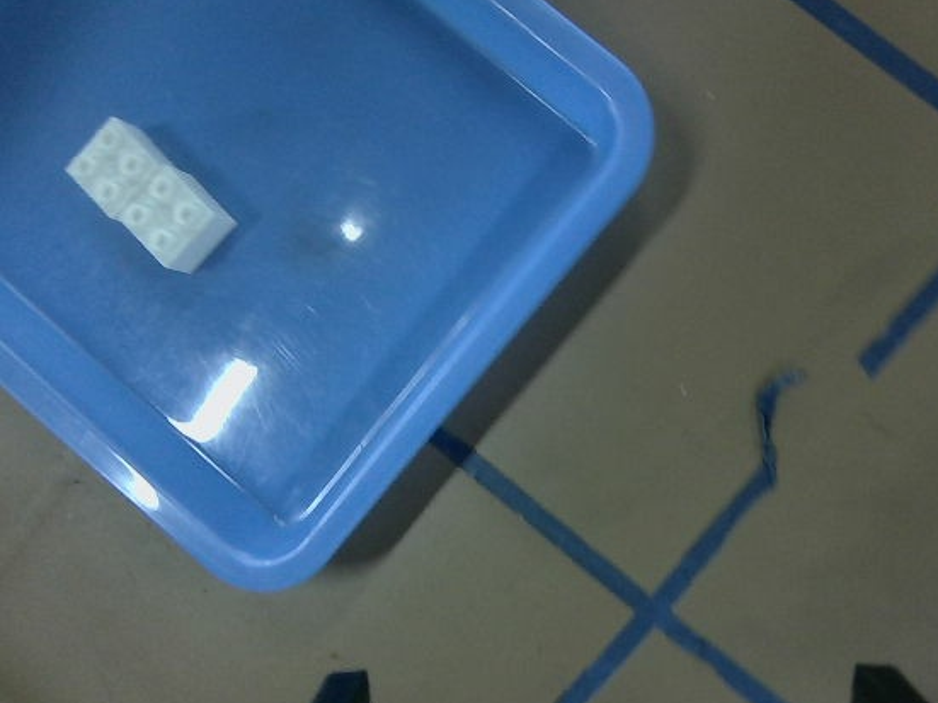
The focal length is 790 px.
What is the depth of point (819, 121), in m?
0.322
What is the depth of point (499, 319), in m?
0.309
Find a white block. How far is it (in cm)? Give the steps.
Location: (123, 172)
Opposite edges: (90, 141), (210, 252)
Span in pixels = √((210 − 90)² + (252 − 141)²) = 163 px
Physical span ≈ 6.8 cm
Depth = focal length × physical span ÷ span in pixels = 790 × 6.8 ÷ 163 = 33.0 cm
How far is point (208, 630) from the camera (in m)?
0.362
